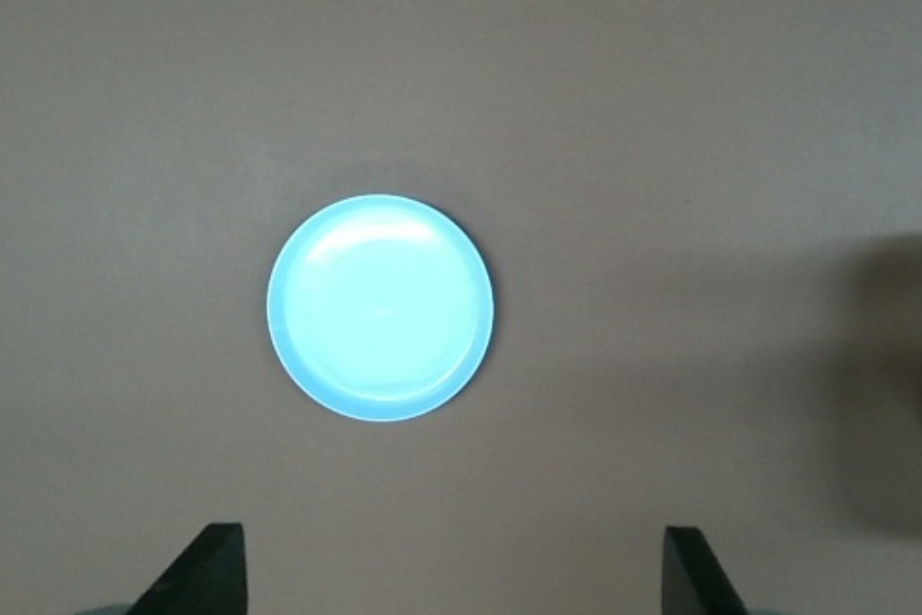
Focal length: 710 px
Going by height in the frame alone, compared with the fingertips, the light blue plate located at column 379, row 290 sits higher.
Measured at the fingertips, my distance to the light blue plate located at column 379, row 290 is 43.9 cm.
